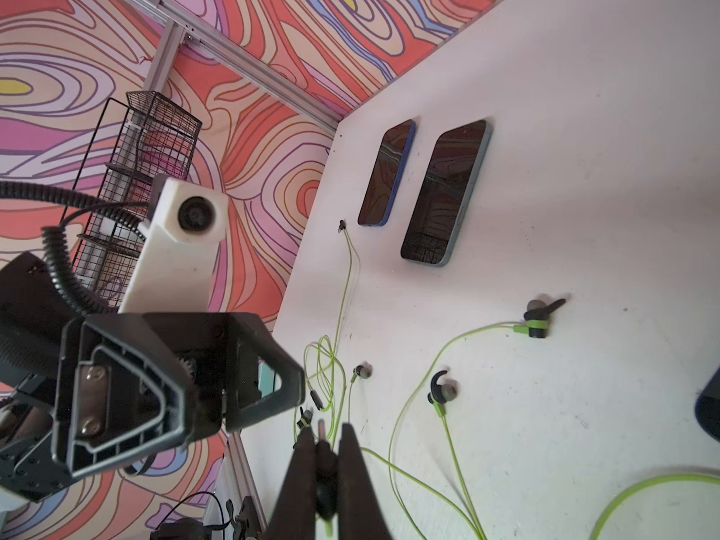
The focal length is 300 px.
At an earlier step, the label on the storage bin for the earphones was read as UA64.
Query: Looking at this photo, is the spot near x=341, y=227 farther from the camera than pixel x=236, y=282? Answer yes or no.
Result: no
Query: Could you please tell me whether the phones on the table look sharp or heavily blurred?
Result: The phones look reasonably sharp rather than heavily blurred.
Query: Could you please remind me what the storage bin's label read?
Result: UA64
Query: How distant is pixel x=236, y=282 from pixel x=558, y=415? Measure in mm.
Result: Estimated: 632mm.
Query: How far is the spot near x=325, y=463 located from pixel x=626, y=18? Measure in mm.
Result: About 360mm.
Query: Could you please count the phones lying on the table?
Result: Two phones
Query: What's the z-distance of the spot near x=325, y=463 from the camera? Measure in mm.
Result: Its depth is about 78mm.
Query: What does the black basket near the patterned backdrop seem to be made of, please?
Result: Metal wire
